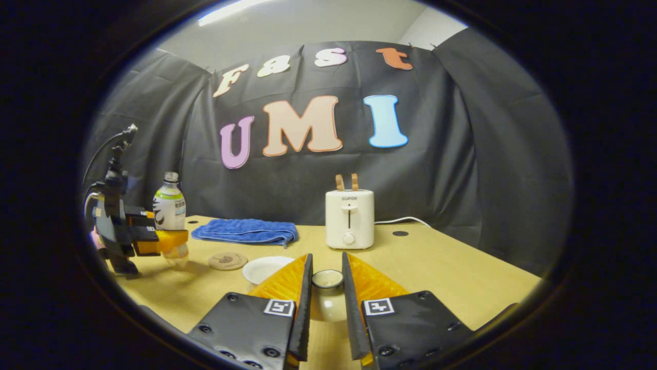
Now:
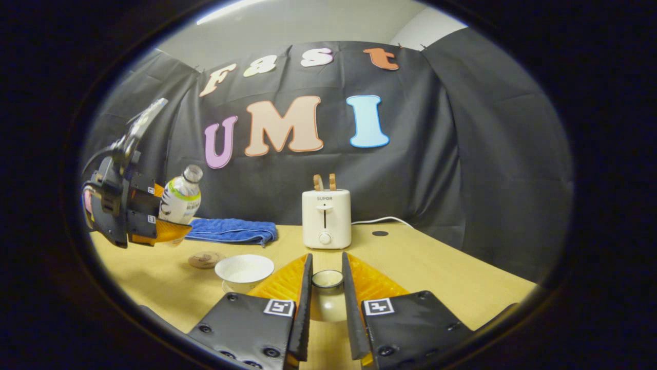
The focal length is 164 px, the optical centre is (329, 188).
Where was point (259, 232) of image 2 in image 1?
[281, 233]
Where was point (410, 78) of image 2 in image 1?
[425, 78]
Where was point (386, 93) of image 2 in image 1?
[403, 93]
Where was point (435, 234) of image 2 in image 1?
[453, 233]
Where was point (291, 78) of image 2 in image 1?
[307, 78]
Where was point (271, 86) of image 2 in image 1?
[287, 86]
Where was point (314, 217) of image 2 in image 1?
[338, 217]
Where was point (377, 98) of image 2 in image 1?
[393, 98]
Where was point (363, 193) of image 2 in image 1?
[383, 194]
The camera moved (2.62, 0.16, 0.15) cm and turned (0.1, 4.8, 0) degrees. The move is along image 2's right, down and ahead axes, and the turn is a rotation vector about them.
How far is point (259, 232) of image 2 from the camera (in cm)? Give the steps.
Same point in image 1: (281, 233)
Lens distortion: too large to triangulate
Depth ~ 46.4 cm
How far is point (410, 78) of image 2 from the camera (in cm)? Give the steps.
Same point in image 1: (425, 78)
Lens distortion: too large to triangulate
Depth ~ 63.7 cm
